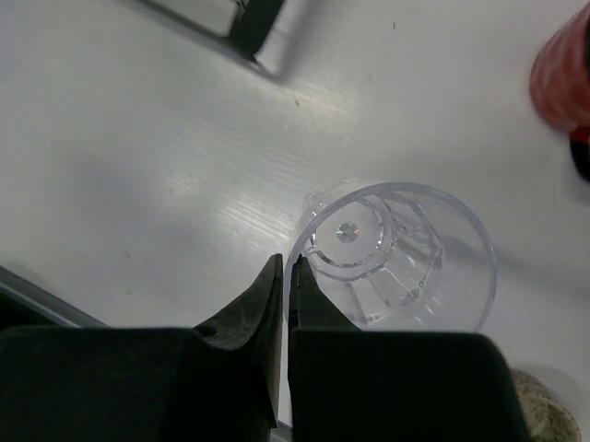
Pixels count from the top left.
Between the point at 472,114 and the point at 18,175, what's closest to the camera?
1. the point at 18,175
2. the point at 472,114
2.
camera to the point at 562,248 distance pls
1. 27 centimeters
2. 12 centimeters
1.
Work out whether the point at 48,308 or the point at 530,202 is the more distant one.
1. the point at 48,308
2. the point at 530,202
1.
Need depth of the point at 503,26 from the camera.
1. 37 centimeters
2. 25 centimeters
2.
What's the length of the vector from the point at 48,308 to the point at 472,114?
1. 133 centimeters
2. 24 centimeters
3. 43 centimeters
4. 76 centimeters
3.
